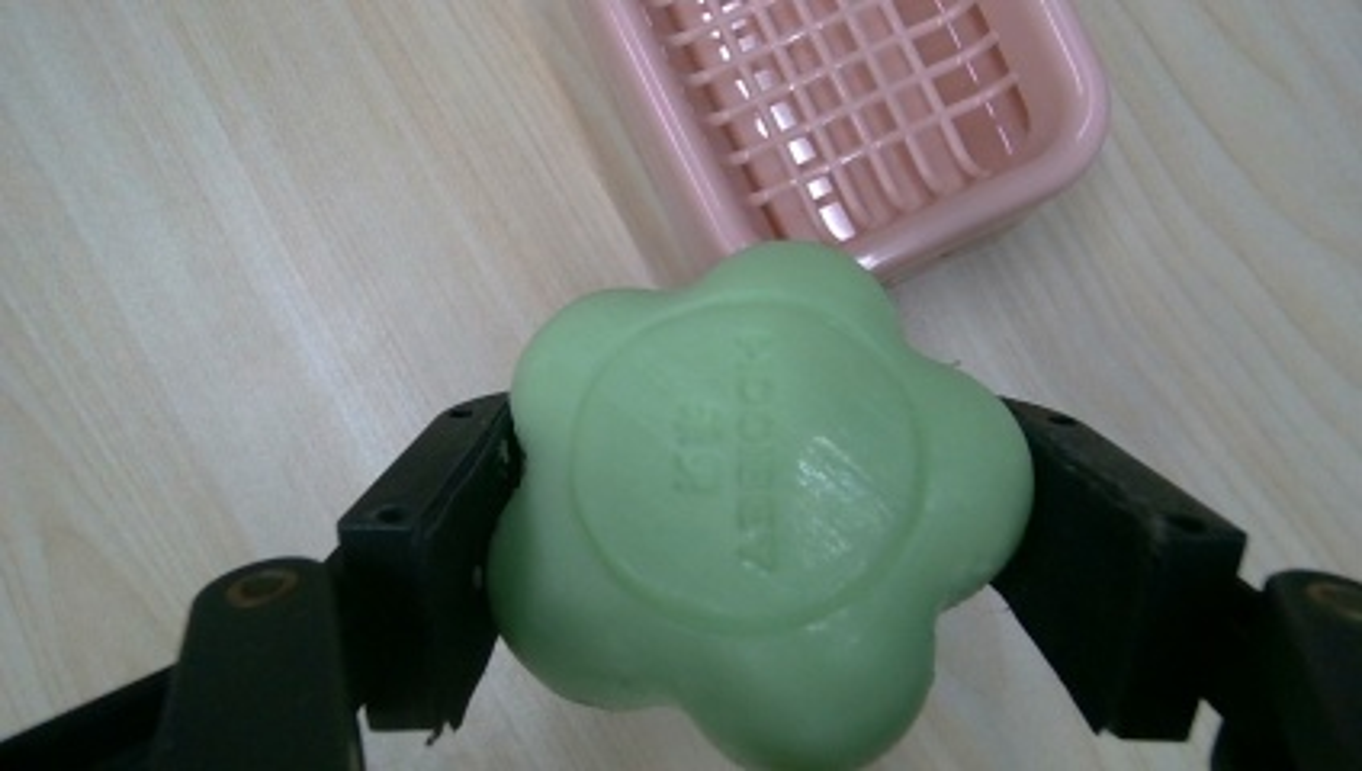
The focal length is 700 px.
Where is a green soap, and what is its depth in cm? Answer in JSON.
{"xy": [772, 499], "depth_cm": 7.1}
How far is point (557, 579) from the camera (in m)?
0.075
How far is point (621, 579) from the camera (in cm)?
7.2
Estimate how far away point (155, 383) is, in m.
0.162
